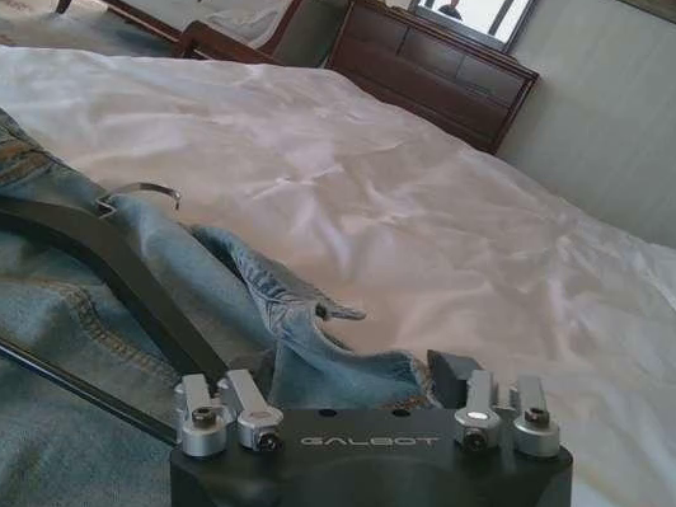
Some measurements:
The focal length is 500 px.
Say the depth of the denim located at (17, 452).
Its depth is about 23.5 centimeters.
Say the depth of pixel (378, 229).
Its depth is about 59.7 centimeters.
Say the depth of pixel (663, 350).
Its depth is about 65.3 centimeters.
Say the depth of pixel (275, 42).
Its depth is about 282.5 centimeters.
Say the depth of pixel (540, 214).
Its depth is about 111.9 centimeters.
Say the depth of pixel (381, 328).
Its depth is about 47.6 centimeters.
